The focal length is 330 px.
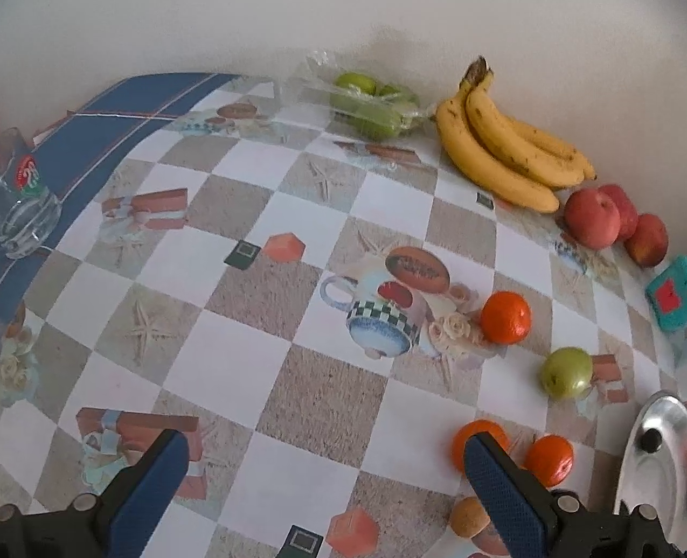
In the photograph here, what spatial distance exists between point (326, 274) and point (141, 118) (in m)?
0.358

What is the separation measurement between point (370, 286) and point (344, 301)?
2.4cm

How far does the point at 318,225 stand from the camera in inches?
10.55

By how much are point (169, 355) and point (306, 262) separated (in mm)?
119

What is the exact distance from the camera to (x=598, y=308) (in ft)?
0.901

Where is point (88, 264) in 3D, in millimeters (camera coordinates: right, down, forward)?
(-214, -23, 221)

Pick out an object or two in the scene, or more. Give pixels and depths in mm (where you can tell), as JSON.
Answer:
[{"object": "oranges", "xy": [506, 317], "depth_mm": 212}, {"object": "glass mug", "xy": [8, 209]}]

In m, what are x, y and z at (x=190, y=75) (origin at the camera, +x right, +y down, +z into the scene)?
(-0.245, -0.359, 0.441)

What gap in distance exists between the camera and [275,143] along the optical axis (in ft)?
1.053

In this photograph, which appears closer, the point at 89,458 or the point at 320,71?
the point at 89,458

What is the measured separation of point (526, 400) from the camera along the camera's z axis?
0.210m

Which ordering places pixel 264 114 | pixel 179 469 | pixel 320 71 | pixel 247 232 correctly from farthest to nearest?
1. pixel 320 71
2. pixel 264 114
3. pixel 247 232
4. pixel 179 469

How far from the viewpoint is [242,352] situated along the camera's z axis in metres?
0.201

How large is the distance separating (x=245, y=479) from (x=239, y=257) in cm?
15.7

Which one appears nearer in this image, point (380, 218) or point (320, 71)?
point (380, 218)

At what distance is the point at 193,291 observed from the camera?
0.723ft

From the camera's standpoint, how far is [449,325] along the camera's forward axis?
0.772 ft

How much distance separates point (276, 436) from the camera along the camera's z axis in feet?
0.575
